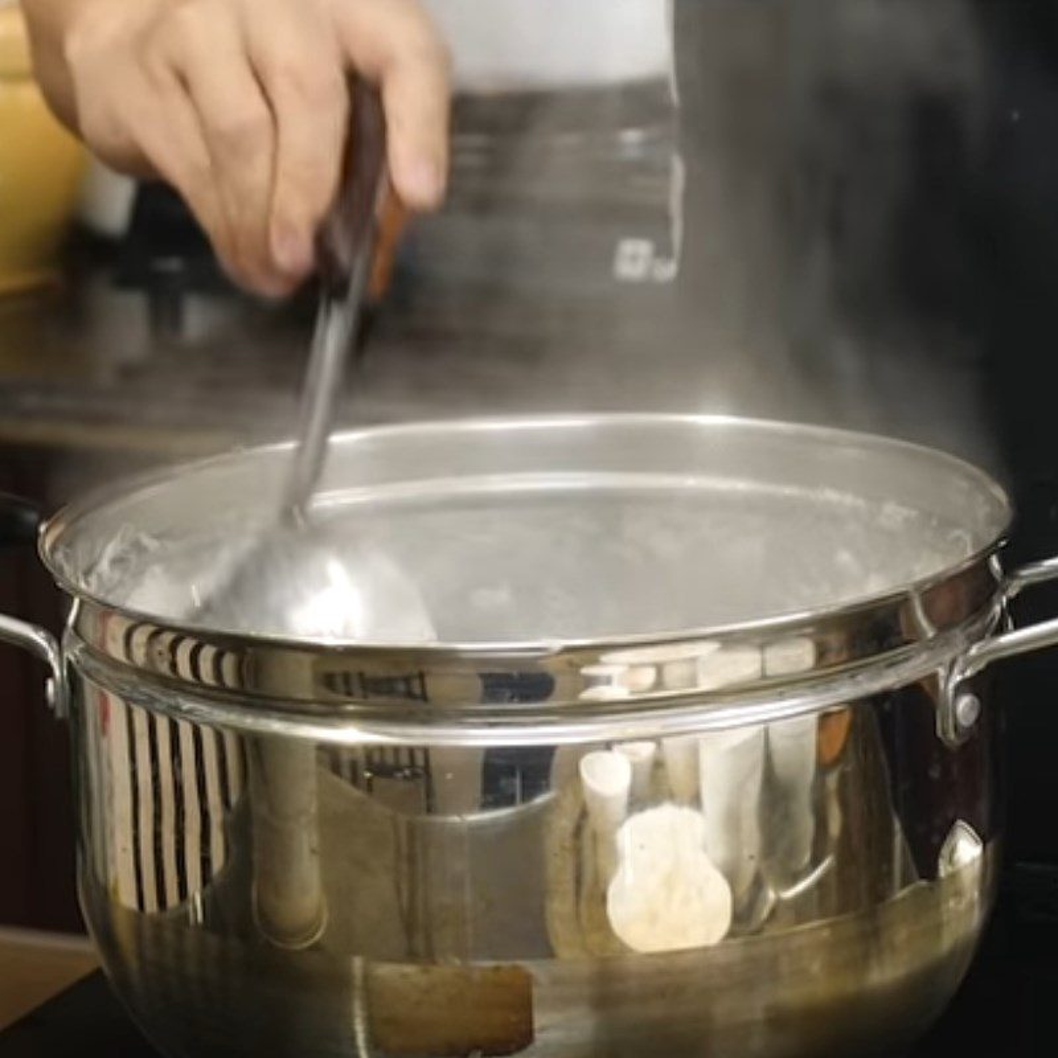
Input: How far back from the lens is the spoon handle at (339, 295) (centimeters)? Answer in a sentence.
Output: From where the picture was taken, the spoon handle at (339, 295) is about 101.5 cm away.
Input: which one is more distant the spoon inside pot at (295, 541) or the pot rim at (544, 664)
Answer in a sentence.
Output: Checking the spoon inside pot at (295, 541) against the pot rim at (544, 664), the farther from the camera turns out to be the spoon inside pot.
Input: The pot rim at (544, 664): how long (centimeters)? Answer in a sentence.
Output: At full length, the pot rim at (544, 664) measures close to 23.9 cm.
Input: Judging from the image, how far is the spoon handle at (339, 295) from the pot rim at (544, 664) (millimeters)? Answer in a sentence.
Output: distance from the spoon handle at (339, 295) to the pot rim at (544, 664) is roughly 226 mm
